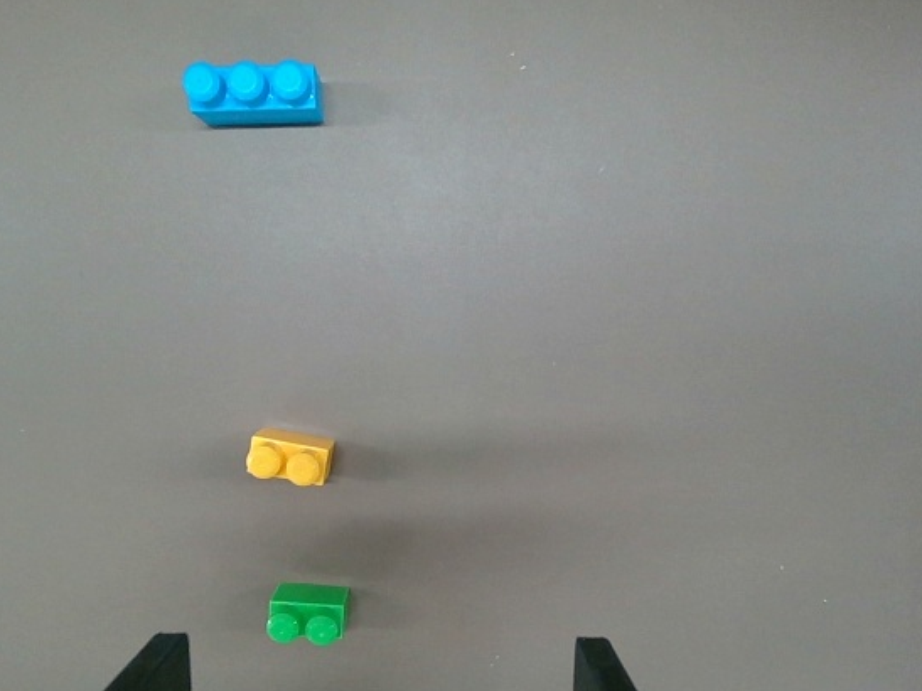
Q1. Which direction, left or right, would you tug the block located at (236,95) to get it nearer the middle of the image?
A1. right

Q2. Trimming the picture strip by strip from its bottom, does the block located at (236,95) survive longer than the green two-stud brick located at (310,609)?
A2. yes

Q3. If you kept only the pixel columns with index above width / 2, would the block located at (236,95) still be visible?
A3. no

